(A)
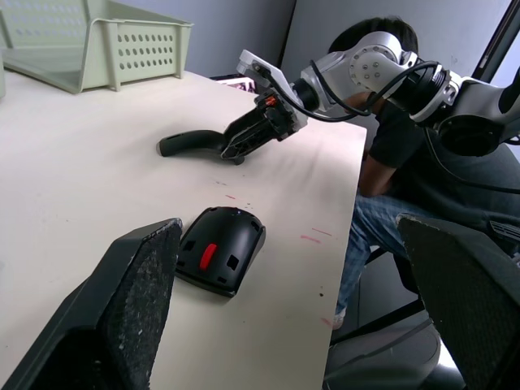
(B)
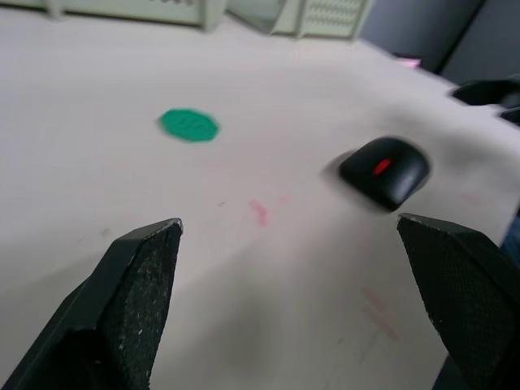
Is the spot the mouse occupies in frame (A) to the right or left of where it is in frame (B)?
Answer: left
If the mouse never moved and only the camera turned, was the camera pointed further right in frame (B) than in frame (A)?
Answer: no
